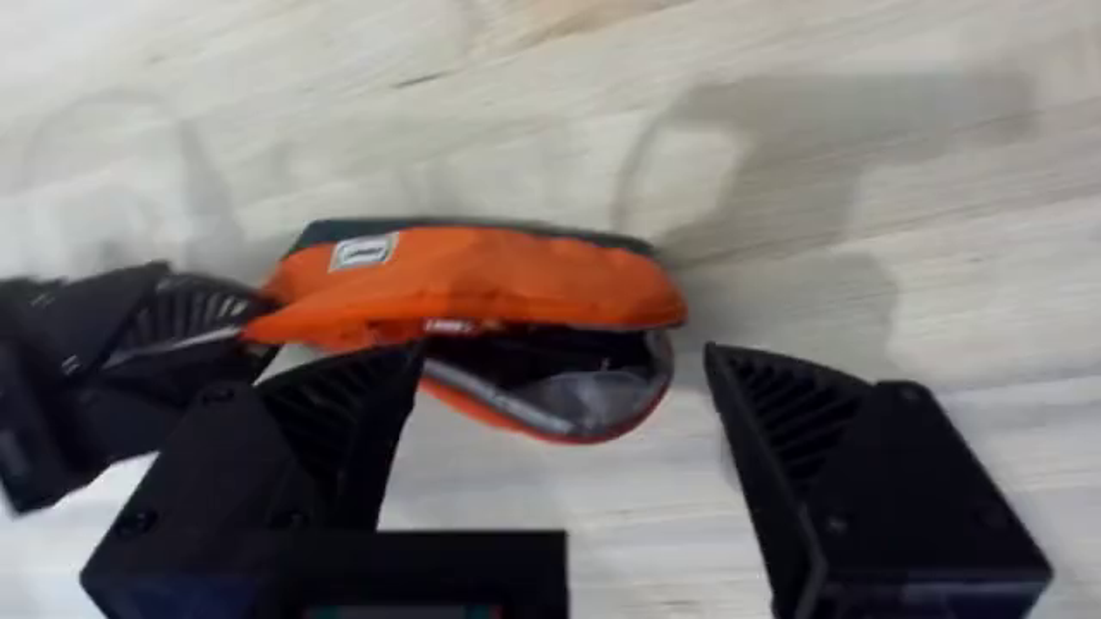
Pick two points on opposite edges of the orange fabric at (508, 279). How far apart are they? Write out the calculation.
Physical size: about 19.8 cm
Endpoints: (275, 296), (661, 268)
Size in the image = sqrt((661 - 275)^2 + (296 - 268)^2) = 387 px
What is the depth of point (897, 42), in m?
0.31
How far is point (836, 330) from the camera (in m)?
0.34
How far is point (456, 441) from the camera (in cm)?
39.5
